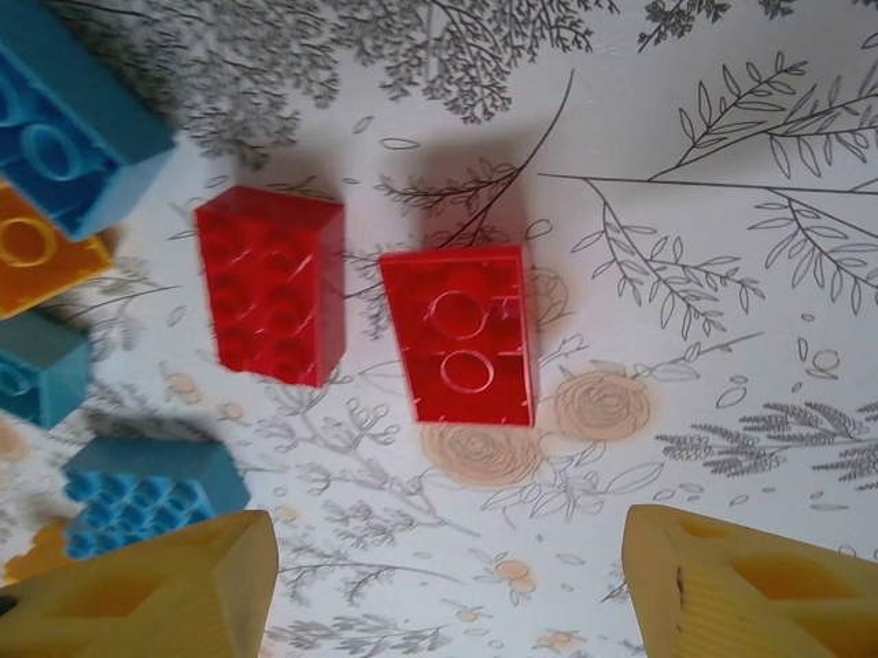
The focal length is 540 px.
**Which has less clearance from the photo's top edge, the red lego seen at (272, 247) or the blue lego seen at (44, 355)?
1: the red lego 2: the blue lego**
1

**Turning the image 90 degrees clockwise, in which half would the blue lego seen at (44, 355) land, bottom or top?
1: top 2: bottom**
1

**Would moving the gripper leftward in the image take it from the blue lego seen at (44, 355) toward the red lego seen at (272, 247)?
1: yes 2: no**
2

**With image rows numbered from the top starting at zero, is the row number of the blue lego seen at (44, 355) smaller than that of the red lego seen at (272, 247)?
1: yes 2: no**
2

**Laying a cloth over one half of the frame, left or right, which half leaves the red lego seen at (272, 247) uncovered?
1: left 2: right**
2

